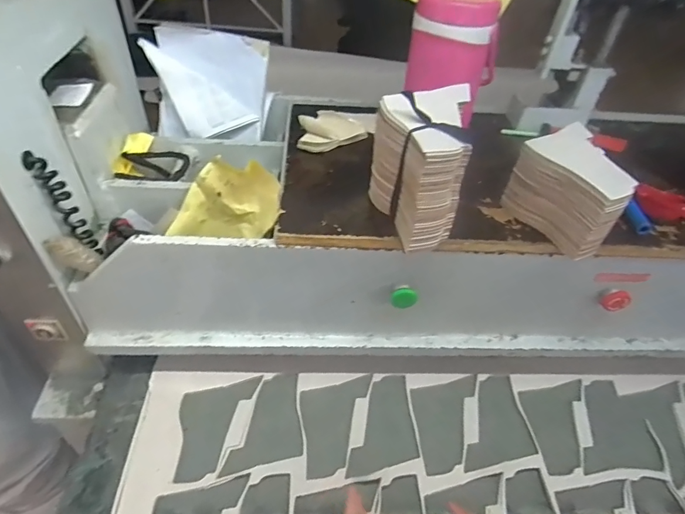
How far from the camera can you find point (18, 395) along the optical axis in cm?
102.8

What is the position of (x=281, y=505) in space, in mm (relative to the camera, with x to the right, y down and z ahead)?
(-88, 359, 636)

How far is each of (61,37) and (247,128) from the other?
0.333 metres

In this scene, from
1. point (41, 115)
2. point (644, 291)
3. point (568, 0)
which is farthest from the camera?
point (568, 0)

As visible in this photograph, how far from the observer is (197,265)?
86.8 centimetres

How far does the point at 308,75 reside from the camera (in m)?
1.911

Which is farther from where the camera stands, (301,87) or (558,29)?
(301,87)

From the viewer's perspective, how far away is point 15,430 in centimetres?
103.7

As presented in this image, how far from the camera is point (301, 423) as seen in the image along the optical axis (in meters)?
0.719

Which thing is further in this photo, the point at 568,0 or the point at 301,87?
the point at 301,87

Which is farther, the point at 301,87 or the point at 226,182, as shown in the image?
the point at 301,87

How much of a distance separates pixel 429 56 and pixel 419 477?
0.646 meters

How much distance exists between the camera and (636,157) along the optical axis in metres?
0.835

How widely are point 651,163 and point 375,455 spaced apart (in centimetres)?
72.8

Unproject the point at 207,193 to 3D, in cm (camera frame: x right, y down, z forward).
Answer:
(-21.3, -10.0, 69.5)

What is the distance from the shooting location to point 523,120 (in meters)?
0.846

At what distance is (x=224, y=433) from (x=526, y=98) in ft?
3.124

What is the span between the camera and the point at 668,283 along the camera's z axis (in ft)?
2.257

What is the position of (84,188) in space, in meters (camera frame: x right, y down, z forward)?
(-0.396, -0.106, 0.676)

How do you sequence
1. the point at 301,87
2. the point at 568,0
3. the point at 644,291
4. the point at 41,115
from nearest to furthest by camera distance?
the point at 41,115
the point at 644,291
the point at 568,0
the point at 301,87

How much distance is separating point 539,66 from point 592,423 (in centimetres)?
64.6

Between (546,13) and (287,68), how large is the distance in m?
1.321

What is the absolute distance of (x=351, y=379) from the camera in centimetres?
77.2
